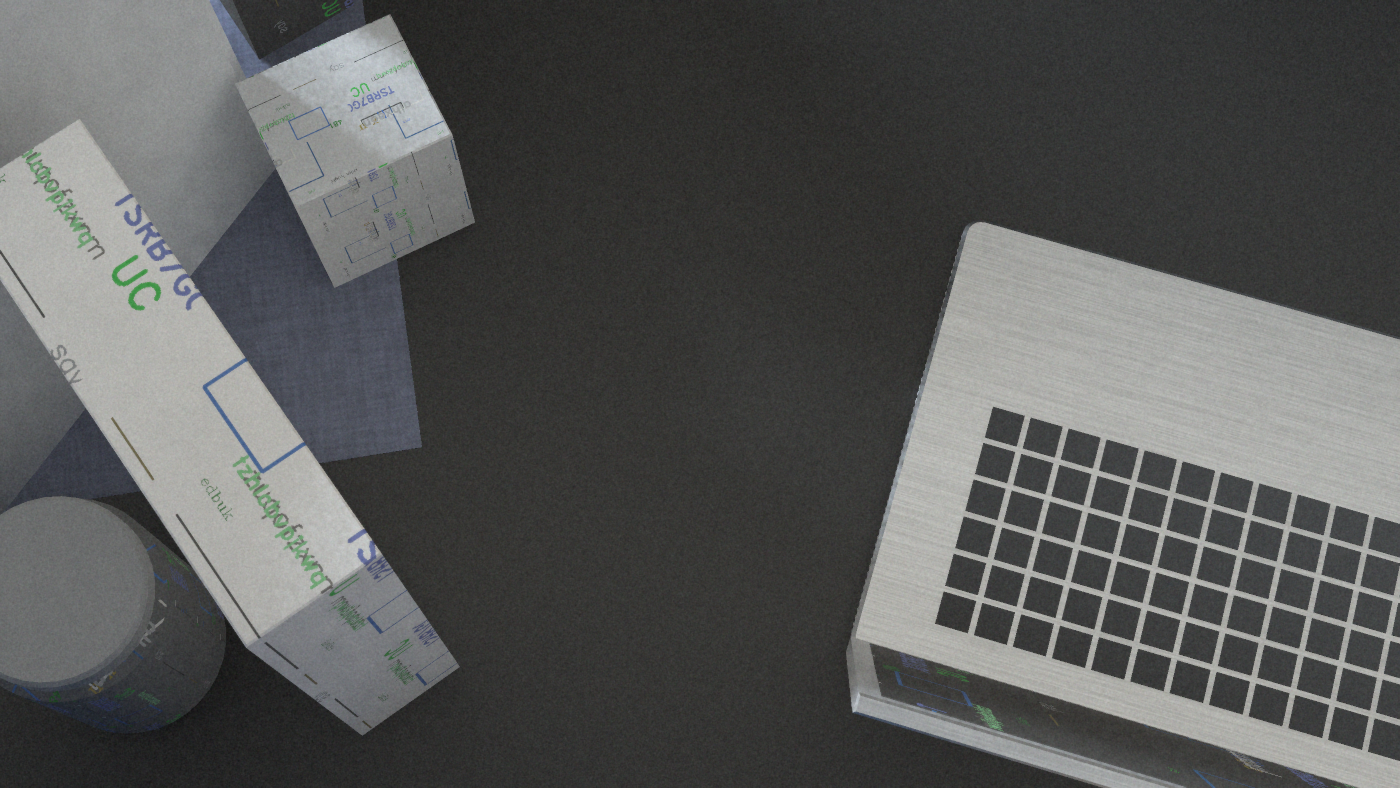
Question: Tell me which of the jar near (102, 617) and the box near (207, 438) sits nearer to the lens.
Answer: the box

Question: Tell me which of the laptop near (1141, 531) and the spot at (142, 549) sits nearer to the lens.
Answer: the spot at (142, 549)

Question: Tell me which of the spot at (952, 522) and the spot at (61, 670) sits nearer to the lens.
Answer: the spot at (61, 670)

Question: distance camera the spot at (1398, 616)
In mm, please.
Answer: 959 mm

Question: What's the depth to the spot at (240, 57)? In mm, please.
Answer: 1042 mm

